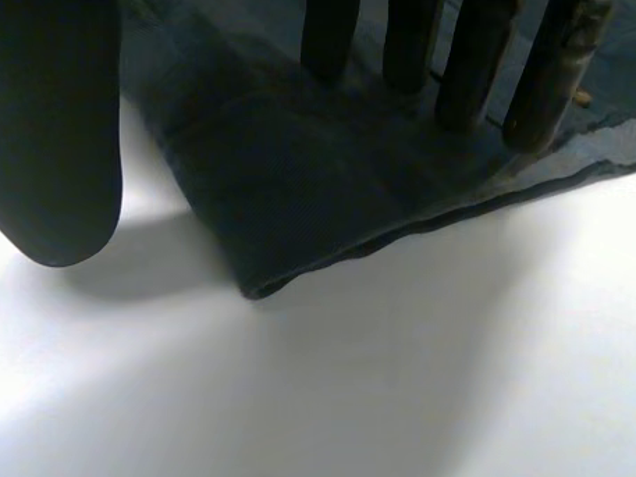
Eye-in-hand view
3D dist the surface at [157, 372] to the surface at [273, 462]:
2 in
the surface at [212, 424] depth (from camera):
7 in
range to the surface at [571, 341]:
9 in
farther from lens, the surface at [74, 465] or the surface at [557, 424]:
the surface at [557, 424]
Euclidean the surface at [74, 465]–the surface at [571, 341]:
7 in
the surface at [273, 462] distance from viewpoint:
7 in
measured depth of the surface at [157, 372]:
7 in
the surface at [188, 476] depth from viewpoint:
7 in
